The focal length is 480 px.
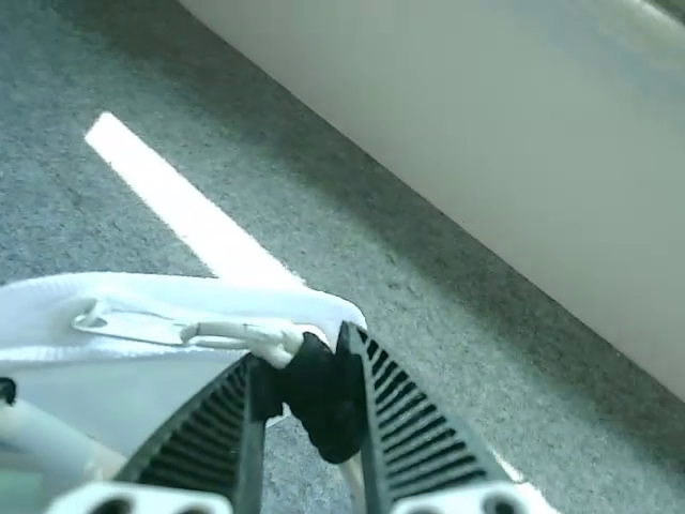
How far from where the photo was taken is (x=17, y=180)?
0.39 m

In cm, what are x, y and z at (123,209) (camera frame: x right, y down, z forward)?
(-19.3, -4.0, 40.4)

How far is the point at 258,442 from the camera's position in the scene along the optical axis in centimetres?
9.4

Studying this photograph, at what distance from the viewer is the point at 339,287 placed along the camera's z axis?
42.2cm

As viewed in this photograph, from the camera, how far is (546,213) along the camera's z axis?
0.47 meters

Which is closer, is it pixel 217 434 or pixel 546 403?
pixel 217 434

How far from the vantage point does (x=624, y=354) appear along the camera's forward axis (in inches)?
18.71

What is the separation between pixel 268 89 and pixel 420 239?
0.837 ft

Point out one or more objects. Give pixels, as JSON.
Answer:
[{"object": "pouch", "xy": [119, 369]}, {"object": "slider", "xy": [100, 317]}]

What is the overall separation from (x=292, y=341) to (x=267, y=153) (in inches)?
15.97

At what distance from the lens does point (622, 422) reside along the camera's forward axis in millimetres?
424

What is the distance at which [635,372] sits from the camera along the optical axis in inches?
18.29

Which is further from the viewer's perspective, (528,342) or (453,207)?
(453,207)

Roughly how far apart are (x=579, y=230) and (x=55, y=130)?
19.44 inches

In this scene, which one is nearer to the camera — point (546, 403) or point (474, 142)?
point (546, 403)

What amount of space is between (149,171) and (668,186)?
450mm

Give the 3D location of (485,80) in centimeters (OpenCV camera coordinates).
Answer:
(11.6, -15.8, 43.2)

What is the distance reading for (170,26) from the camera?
1.910ft
